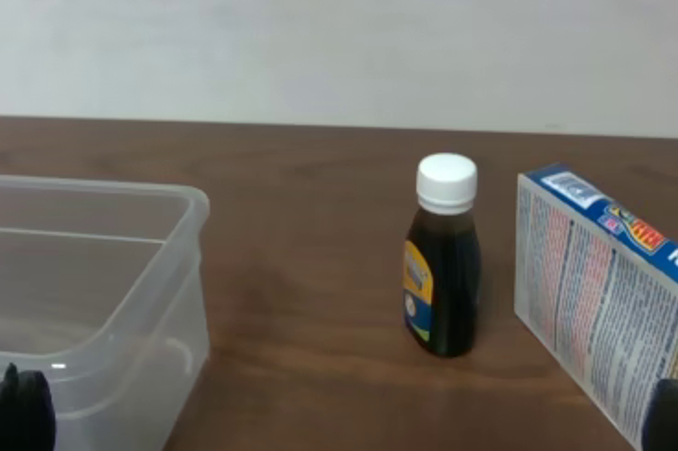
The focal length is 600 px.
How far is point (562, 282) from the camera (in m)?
0.303
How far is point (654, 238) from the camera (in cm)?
24.8
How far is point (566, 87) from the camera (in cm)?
57.7
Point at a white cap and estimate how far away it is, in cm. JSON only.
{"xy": [446, 179], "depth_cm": 29.0}
